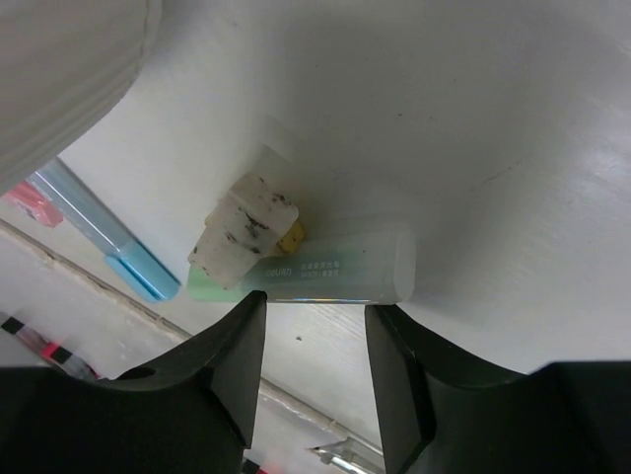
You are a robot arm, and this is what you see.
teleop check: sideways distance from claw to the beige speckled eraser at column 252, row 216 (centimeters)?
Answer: left 1.9 centimeters
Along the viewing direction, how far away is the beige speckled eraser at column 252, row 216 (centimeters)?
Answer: 12.0 centimeters
